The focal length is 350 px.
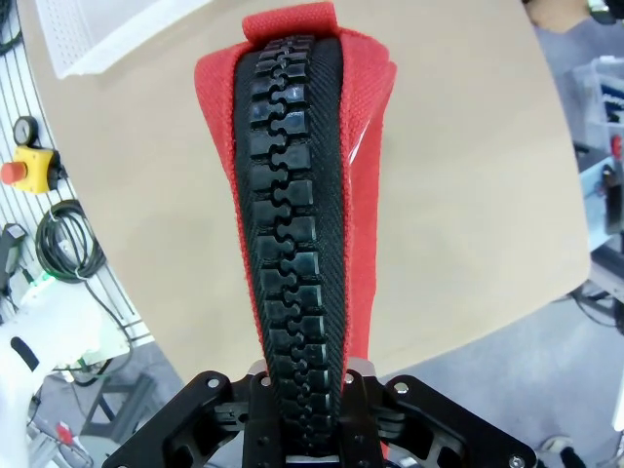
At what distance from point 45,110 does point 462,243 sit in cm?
55.3

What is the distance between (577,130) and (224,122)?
65.54 inches

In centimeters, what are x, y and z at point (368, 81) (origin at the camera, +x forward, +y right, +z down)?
(8.3, 1.4, -4.0)

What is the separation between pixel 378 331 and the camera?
420mm

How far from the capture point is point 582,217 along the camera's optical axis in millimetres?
369

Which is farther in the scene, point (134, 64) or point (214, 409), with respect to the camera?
point (134, 64)

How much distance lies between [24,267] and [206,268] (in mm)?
489

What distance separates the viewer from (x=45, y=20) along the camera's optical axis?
248mm

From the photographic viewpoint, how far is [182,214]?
384 mm

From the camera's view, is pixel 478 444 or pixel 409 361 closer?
pixel 478 444

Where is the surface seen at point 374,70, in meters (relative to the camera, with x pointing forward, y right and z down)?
(0.086, 0.017, -0.045)

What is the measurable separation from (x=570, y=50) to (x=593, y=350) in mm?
1552

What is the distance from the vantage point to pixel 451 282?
39.9 centimetres

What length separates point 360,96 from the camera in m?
0.080

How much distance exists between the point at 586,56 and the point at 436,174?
147.6 cm

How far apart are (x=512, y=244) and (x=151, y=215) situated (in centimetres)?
43.1

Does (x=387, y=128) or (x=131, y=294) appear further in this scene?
(x=131, y=294)

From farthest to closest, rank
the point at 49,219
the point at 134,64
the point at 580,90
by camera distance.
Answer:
the point at 580,90
the point at 49,219
the point at 134,64

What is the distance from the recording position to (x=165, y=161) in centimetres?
36.7

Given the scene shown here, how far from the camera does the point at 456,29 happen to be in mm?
314

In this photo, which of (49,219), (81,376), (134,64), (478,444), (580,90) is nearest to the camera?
(478,444)

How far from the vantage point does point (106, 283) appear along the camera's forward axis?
559 millimetres

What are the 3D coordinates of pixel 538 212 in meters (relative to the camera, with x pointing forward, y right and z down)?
(0.370, 0.275, -0.034)
